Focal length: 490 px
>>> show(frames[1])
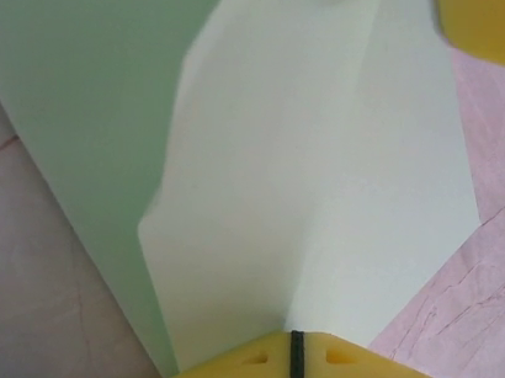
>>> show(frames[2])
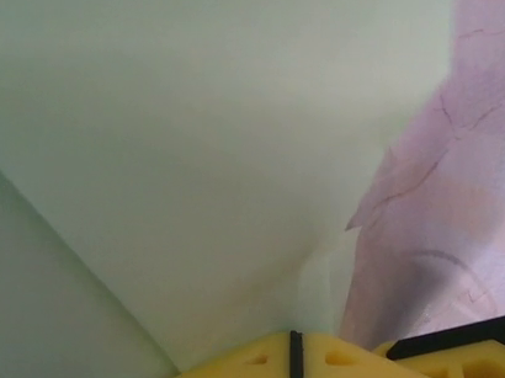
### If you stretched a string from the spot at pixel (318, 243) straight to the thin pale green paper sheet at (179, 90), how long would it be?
Approx. 4.5 cm.

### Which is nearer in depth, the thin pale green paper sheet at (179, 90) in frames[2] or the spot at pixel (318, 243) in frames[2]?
The thin pale green paper sheet at (179, 90) in frames[2].

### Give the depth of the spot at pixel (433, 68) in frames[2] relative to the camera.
Approx. 9.3 cm.

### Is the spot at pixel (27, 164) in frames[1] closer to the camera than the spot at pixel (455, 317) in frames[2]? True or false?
True.

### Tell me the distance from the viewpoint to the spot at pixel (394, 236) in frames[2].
Approx. 11.2 cm.

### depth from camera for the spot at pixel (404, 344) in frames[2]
Approx. 11.8 cm.

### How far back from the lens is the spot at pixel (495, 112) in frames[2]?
Approx. 12.5 cm.

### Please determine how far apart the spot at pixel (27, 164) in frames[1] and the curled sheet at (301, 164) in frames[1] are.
Approx. 4.7 cm.

